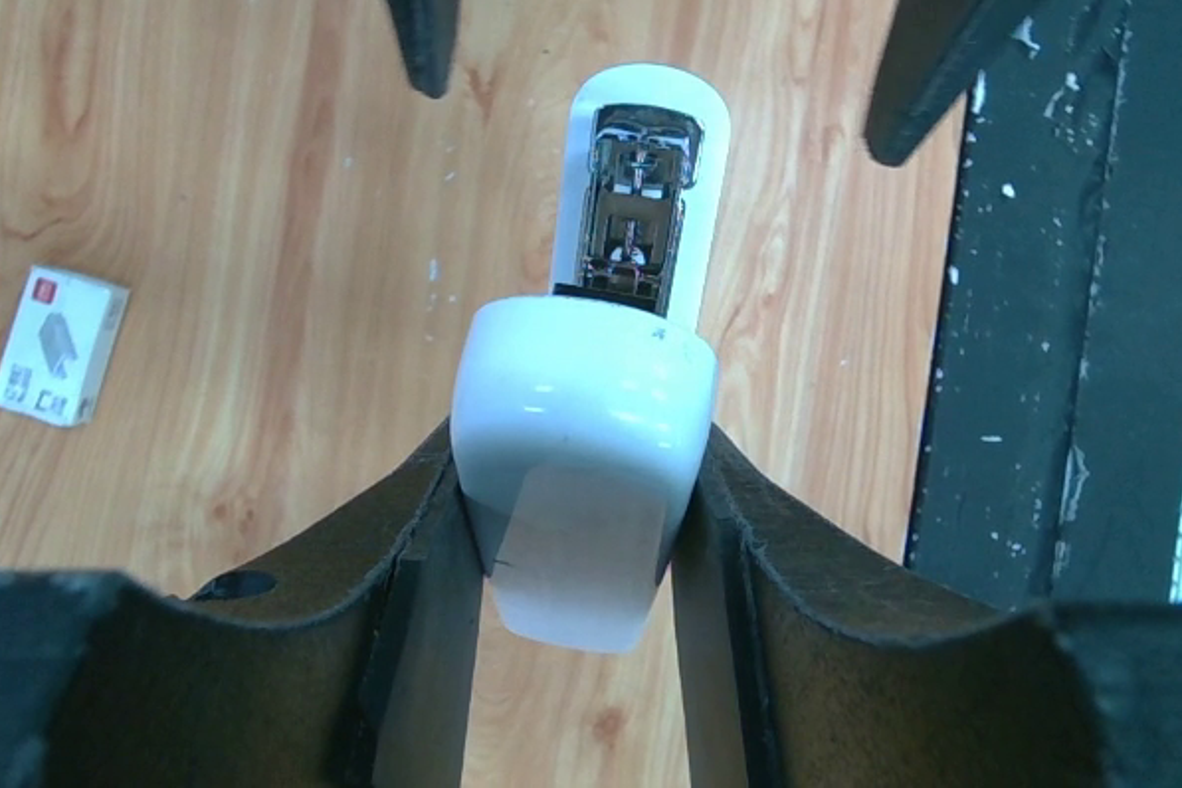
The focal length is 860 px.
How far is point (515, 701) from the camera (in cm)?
34.4
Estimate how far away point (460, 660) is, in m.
0.102
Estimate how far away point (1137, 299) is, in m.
0.366
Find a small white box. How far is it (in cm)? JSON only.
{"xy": [68, 317], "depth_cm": 31.1}
